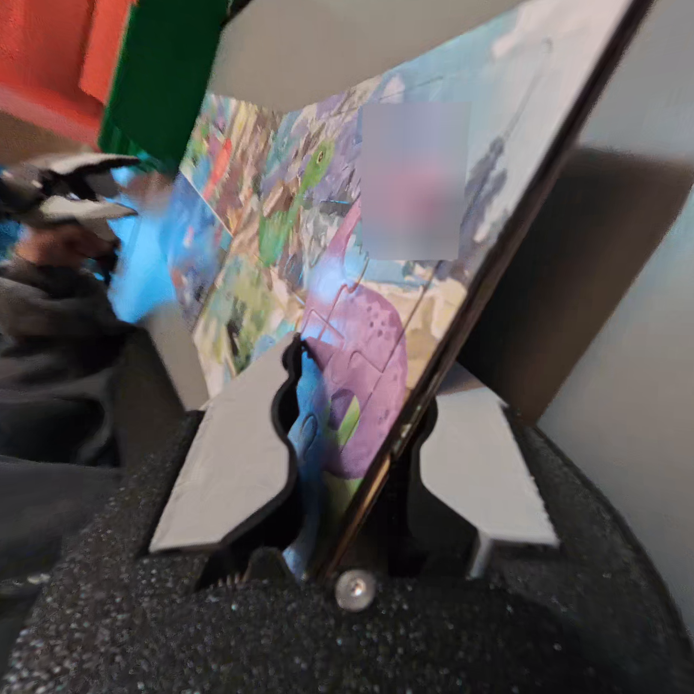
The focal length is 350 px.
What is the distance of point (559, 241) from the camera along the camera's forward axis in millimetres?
118

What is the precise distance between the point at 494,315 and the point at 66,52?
898 mm

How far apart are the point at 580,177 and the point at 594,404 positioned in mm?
77

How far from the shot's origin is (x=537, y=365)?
114 mm

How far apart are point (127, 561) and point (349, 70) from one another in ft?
0.981

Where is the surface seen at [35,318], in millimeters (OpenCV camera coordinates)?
(-432, -34, 505)

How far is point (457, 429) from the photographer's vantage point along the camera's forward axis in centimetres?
8.3

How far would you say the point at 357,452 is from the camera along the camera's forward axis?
0.344 feet

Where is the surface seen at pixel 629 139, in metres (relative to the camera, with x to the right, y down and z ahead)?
(0.089, -0.064, 0.110)

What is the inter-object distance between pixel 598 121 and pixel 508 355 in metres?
0.083

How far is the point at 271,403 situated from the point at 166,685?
60 millimetres

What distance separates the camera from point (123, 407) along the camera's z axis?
436 millimetres

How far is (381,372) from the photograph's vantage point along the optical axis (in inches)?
4.22

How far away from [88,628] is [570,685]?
6.7 cm

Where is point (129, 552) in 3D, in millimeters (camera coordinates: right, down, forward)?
(-38, 37, 59)

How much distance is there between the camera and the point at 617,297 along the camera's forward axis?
0.101 m

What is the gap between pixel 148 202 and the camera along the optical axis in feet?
2.483

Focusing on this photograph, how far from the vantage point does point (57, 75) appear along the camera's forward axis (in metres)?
0.658
